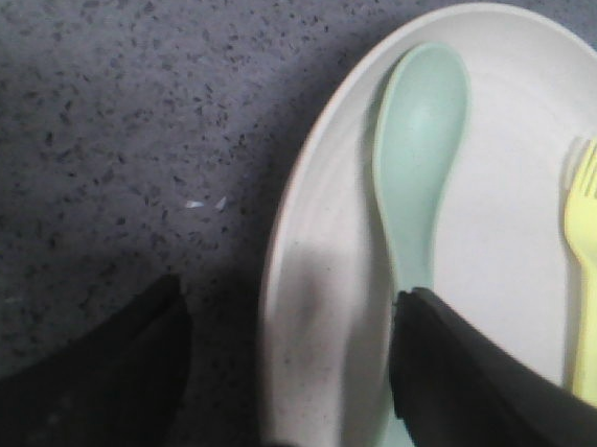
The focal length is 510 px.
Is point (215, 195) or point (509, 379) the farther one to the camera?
point (215, 195)

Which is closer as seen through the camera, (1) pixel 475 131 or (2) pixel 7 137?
(2) pixel 7 137

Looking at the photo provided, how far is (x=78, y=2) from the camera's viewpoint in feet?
0.450

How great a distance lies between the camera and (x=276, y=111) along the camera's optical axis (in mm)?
165

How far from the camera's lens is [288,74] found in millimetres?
169

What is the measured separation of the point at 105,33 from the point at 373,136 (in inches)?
3.32

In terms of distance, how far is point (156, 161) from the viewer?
0.143 metres

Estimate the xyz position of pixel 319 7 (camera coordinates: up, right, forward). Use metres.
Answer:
(0.076, 0.007, 0.179)

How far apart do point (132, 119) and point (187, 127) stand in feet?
0.051

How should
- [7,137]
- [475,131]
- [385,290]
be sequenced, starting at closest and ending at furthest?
[7,137] → [385,290] → [475,131]

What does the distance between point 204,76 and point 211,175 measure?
0.030 m

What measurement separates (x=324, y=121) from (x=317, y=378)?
7.7 centimetres

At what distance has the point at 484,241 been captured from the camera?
203 millimetres

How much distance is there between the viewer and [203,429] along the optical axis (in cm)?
14.2

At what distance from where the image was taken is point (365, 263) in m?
0.170

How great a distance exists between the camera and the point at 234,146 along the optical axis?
0.156m

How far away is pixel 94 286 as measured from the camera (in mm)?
131

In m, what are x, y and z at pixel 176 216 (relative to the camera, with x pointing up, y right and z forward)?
(0.002, -0.034, 0.144)

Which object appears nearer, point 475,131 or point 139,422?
point 139,422

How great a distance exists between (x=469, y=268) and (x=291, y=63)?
10.3 cm

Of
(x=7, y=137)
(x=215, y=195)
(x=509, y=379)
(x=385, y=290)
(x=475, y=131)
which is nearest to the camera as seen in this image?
(x=509, y=379)

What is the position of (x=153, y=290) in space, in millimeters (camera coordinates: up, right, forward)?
(-14, -31, 109)

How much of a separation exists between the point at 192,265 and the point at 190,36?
0.225 feet
